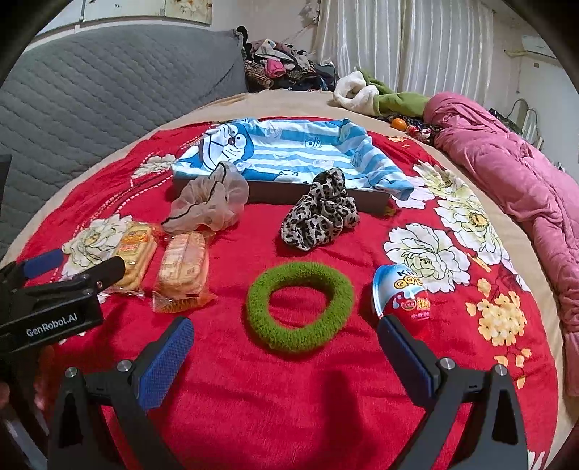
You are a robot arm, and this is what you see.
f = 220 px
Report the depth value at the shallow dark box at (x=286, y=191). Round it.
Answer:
27 cm
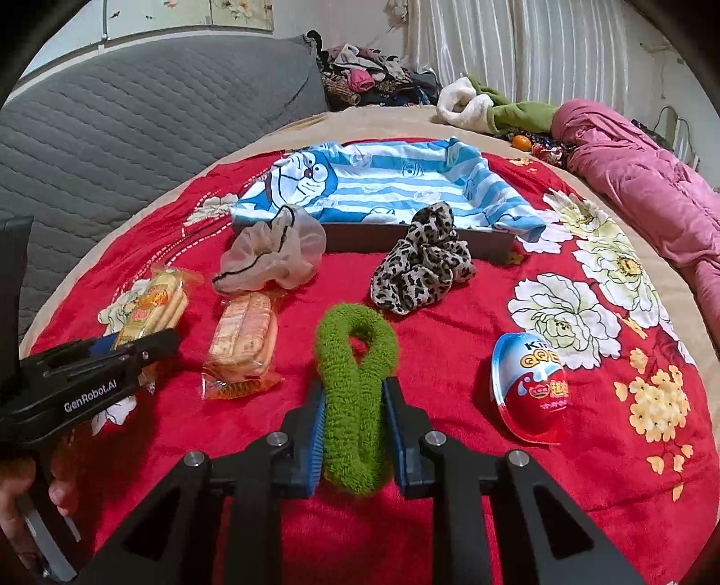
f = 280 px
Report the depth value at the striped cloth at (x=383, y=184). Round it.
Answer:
38 cm
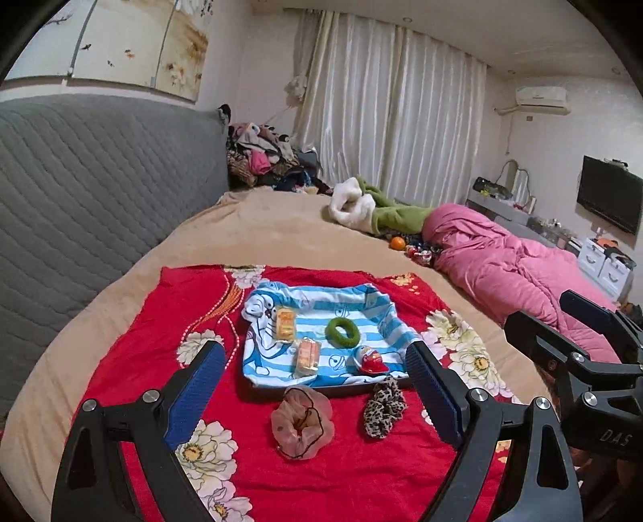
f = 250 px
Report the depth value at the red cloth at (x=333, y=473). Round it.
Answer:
25 cm
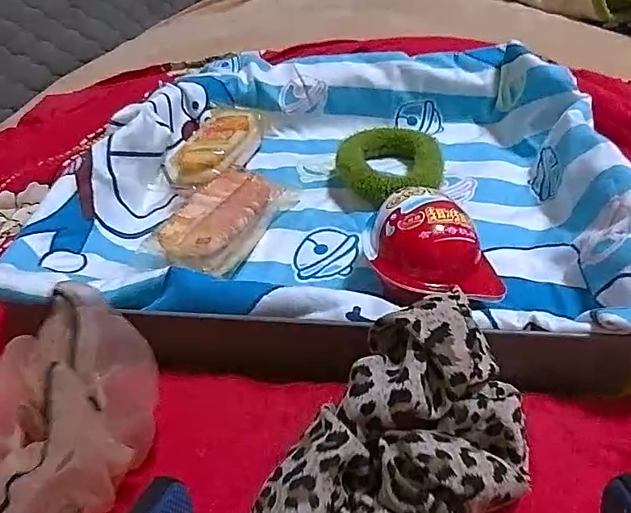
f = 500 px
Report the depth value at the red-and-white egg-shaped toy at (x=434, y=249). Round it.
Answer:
19 cm
